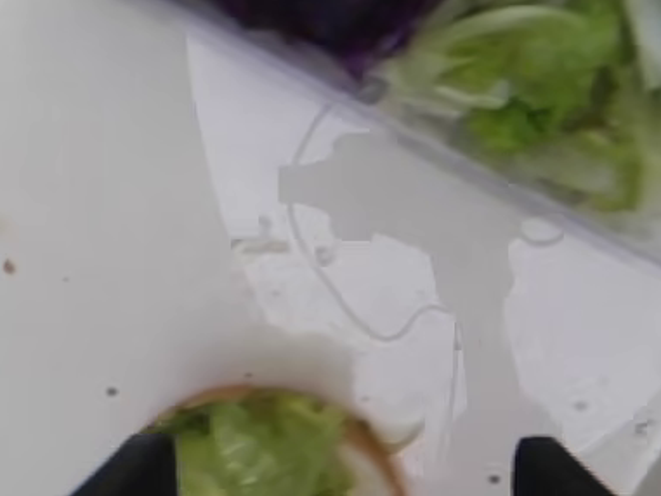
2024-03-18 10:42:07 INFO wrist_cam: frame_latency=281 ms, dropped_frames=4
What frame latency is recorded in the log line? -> The recorded frame latency is 281 ms.
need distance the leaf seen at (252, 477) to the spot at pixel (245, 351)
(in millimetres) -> About 44 mm.
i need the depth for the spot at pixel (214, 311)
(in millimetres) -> About 256 mm.
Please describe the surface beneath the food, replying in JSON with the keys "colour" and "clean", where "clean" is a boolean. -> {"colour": "white or light grey", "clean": false}
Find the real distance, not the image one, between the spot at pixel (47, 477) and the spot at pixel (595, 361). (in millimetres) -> About 176 mm.
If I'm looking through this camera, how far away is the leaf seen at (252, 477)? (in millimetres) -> About 226 mm.
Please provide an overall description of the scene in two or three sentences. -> The photo looks down on a pale surface with specks and irregular bright patches. Along the upper right is a clear-edged container holding green, lettuce-like leaves and something dark purple, and at the bottom is a round, brown-edged item topped with shredded greens. Two dark gripper tips are visible at the lower edge.
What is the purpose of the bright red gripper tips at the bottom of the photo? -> The gripper tips at the bottom are black rather than bright red, and their purpose is not shown.
